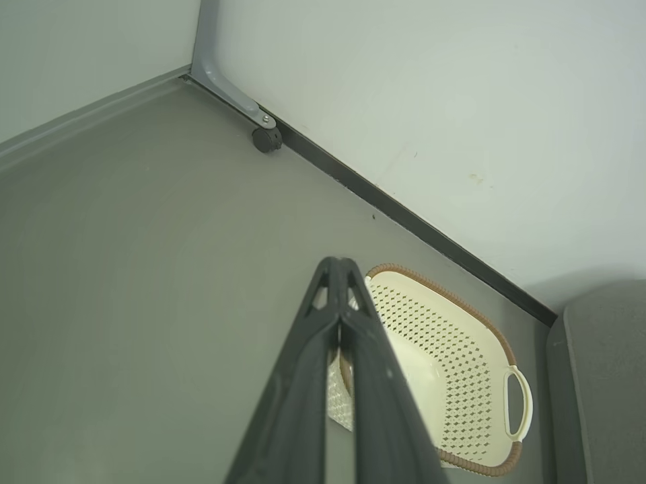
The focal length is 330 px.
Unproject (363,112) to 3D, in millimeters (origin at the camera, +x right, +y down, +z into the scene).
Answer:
(86, -270, 696)

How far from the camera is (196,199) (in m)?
0.611

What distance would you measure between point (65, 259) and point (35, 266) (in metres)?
0.035

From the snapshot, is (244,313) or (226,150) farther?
(226,150)

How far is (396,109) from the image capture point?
2.186 feet

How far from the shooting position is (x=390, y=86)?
2.115 feet

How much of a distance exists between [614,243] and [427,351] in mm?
460

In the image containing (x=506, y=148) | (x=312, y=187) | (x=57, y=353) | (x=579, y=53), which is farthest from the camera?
(x=312, y=187)

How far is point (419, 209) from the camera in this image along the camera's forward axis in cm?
78.7

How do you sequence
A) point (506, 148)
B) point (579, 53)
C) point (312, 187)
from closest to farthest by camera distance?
point (579, 53) < point (506, 148) < point (312, 187)

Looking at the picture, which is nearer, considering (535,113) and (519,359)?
(535,113)

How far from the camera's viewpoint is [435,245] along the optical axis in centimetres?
82.3

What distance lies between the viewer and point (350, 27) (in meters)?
0.608

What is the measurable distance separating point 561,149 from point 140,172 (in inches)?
30.08

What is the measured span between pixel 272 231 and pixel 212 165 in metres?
0.185

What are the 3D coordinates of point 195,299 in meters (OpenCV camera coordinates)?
(-0.195, 0.089, 0.507)

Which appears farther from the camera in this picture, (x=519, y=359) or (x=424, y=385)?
(x=519, y=359)

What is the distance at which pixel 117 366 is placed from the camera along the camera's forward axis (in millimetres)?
418

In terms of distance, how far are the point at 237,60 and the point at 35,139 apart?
418mm

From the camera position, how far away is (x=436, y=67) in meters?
0.594

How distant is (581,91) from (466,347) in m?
0.476

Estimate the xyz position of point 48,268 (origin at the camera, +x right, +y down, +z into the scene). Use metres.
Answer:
(-0.374, 0.036, 0.447)

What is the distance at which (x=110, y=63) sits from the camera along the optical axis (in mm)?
531
